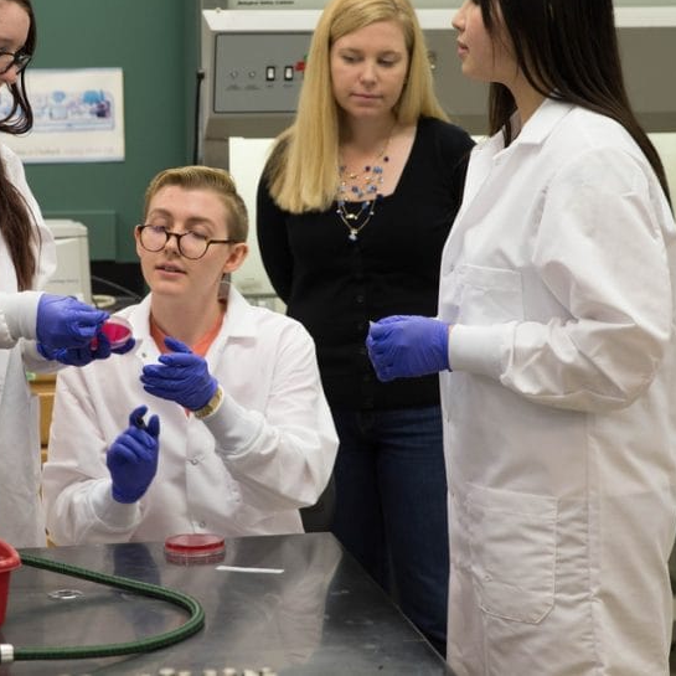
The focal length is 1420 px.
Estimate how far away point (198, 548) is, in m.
1.692
